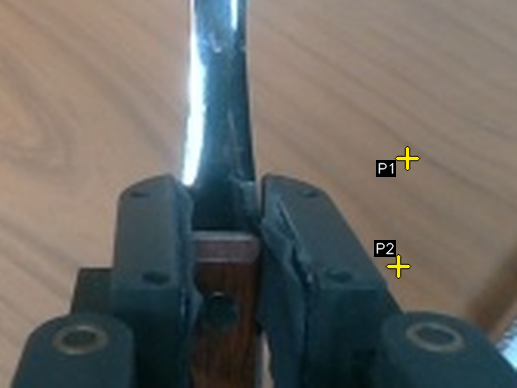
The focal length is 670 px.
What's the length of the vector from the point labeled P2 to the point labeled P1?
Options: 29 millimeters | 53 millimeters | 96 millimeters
29 millimeters
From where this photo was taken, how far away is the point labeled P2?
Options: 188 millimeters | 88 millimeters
188 millimeters
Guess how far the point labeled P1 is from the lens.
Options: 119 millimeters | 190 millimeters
190 millimeters
